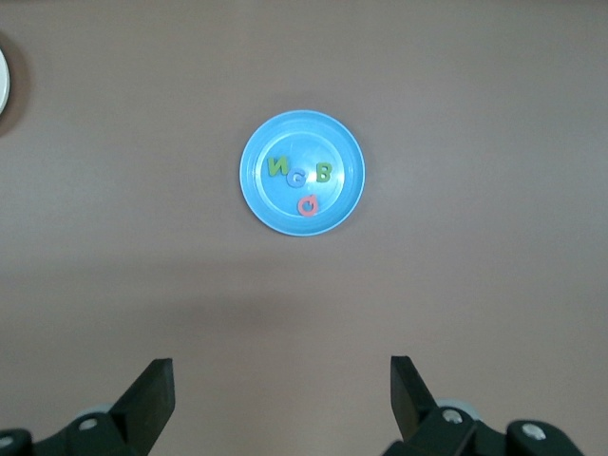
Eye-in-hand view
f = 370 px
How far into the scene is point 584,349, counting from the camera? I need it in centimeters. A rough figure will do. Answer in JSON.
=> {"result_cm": 62}
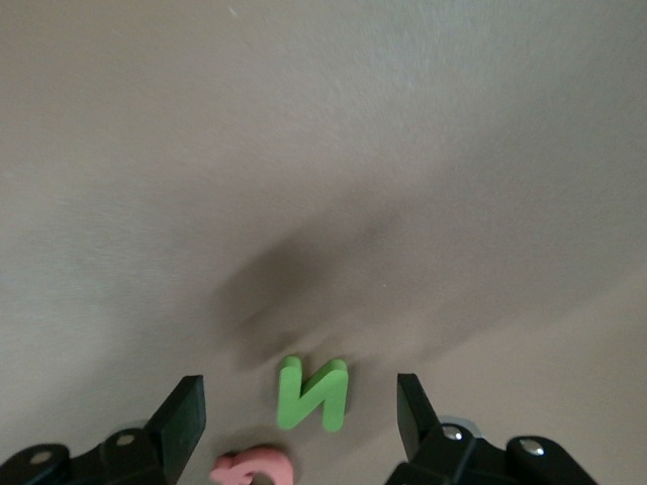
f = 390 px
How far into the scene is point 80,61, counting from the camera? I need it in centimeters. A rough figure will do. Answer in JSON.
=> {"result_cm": 14}
